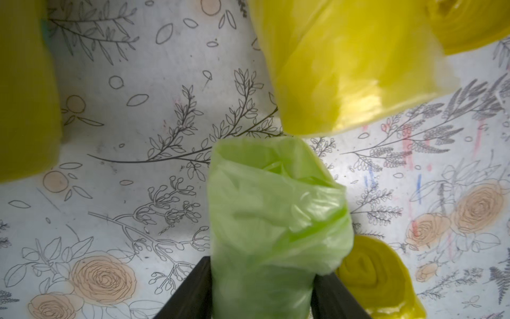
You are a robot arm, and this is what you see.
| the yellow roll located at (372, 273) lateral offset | Right: 58 mm |
